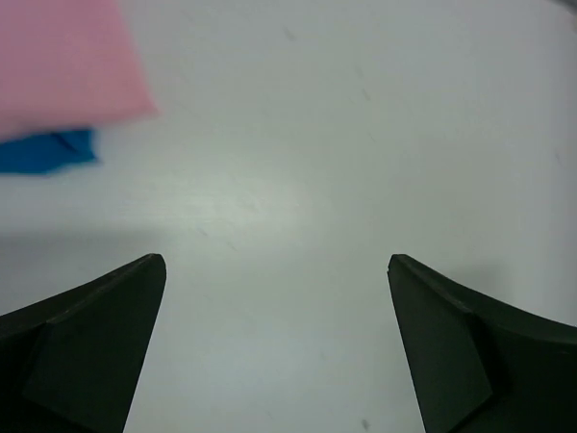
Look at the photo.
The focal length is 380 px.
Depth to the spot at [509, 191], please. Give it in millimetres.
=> 538
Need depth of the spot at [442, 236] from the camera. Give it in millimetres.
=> 470
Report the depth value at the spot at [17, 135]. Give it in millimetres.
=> 219
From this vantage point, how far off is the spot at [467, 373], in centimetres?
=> 8.3
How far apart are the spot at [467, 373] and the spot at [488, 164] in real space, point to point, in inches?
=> 19.7
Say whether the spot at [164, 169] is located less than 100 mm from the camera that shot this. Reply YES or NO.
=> NO
